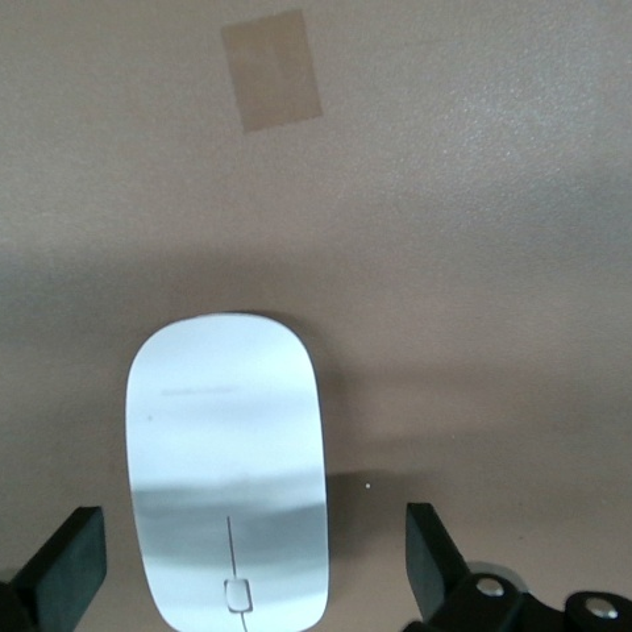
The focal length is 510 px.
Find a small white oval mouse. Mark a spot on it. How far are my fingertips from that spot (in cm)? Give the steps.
Where the fingertips would meet: at (257, 514), depth ≈ 16.4 cm
Small white oval mouse: at (223, 415), depth ≈ 15.7 cm
Ahead = object depth − fingertip depth = 15.7 − 16.4 = -0.7 cm
Right of the fingertips ≈ -1.0 cm
Down from the fingertips ≈ -3.3 cm
Straight-line distance = √(ahead² + right² + down²) = √((-0.7)² + (-1.0)² + (-3.3)²) = 3.5 cm
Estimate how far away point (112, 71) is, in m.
0.143
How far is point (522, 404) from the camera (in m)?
0.163
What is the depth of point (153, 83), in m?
0.143
